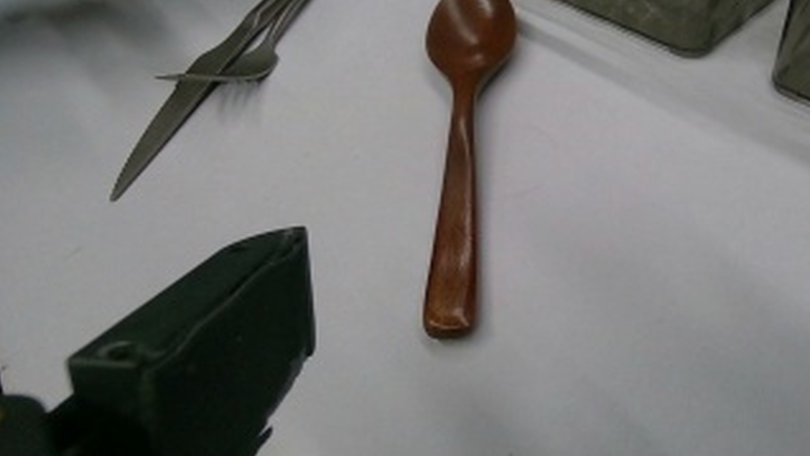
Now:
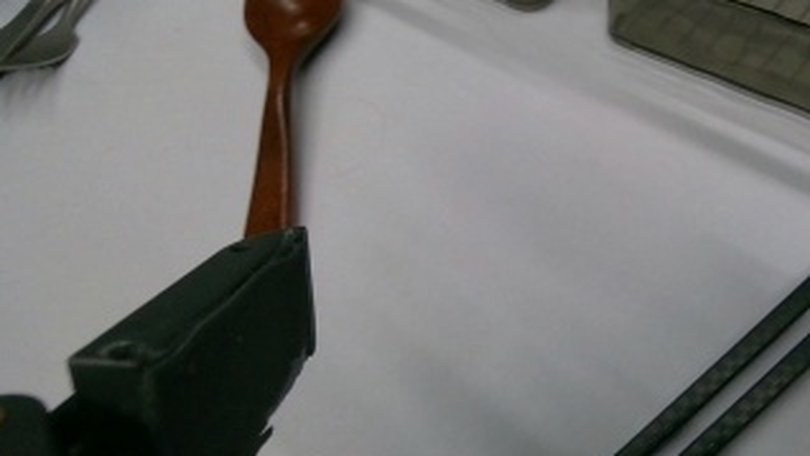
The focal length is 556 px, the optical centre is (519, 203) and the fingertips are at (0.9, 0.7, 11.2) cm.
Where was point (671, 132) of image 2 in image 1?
out of view
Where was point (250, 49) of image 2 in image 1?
[430, 76]
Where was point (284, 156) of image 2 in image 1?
[468, 174]
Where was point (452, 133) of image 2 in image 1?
[621, 166]
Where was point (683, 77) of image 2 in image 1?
out of view
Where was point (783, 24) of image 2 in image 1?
out of view
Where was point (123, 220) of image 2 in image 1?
[321, 218]
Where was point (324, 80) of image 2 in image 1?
[499, 108]
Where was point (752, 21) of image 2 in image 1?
out of view
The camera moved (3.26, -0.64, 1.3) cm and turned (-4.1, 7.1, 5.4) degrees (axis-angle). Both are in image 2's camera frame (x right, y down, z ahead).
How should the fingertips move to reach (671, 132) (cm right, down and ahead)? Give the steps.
Same point in image 1: out of view, so can't triangulate
Depth by eye ≈ 17.9 cm
Right of the camera = (x - centre x) · depth / focal length = (671 - 519) · 17.9 / 556 = 4.9 cm
Down from the camera = (y - centre y) · depth / focal length = (132 - 203) · 17.9 / 556 = -2.3 cm
From the fingertips = (right, down, depth) - fingertips = (4.9, -2.3, 17.9) - (0.9, 0.7, 11.2) = (4.0, -3.0, 6.7) cm
Between the fingers? no
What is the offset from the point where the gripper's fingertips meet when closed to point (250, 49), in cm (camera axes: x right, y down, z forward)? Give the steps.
Same point in image 1: (430, 76)
Lens distortion: small
Corrected for the turn = (430, 76) rotated by (4.1, -7.1, -5.4) degrees = (341, 42)
Disparity in x = 341 - 250 = 91 px
Pixels from centre = 341 - 519 = -178 px
Depth = (focal length · move right - pixels from centre · move ahead) / disparity = (556 · 3.26 - (-178) · 1.3) / 91 = (1812.56 - (-231.4)) / 91 = 2043.96 / 91 = 22.5 cm
Right of the camera = (x - centre x) · depth / focal length = (250 - 519) · 22.5 / 556 = -10.9 cm
Down from the camera = (y - centre y) · depth / focal length = (49 - 203) · 22.5 / 556 = -6.2 cm
From the fingertips = (right, down, depth) - fingertips = (-10.9, -6.2, 22.5) - (0.9, 0.7, 11.2) = (-11.8, -6.9, 11.3) cm
Between the fingers? no
